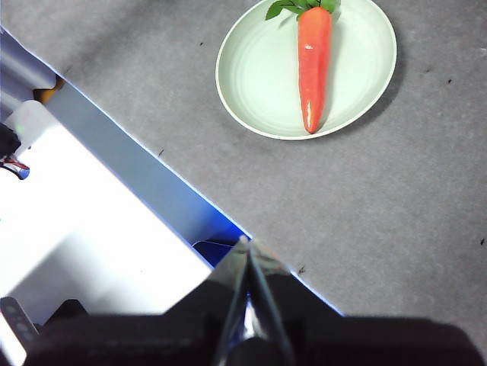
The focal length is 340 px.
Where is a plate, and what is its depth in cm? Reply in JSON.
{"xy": [256, 74], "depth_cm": 41.7}
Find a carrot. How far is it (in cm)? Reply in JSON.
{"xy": [313, 13], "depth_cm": 37.2}
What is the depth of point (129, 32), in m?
0.50
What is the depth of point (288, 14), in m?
0.43
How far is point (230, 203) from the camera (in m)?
0.38
